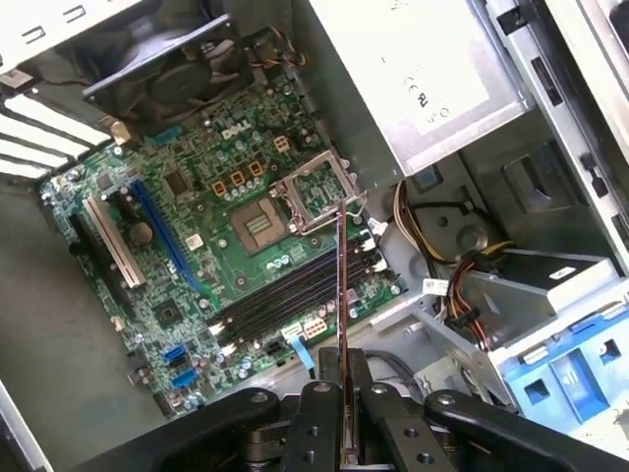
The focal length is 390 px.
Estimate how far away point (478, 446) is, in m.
0.098
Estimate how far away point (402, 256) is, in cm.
36.3
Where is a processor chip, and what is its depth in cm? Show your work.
Location: (258, 225)
Edges: (246, 204), (269, 244)
Size in pixels = √((269 − 246)² + (244 − 204)²) = 46 px
True size ≈ 4.1 cm
Depth = focal length × true size ÷ size in pixels = 390 × 4.1 ÷ 46 = 34.8 cm
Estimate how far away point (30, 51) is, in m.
0.186
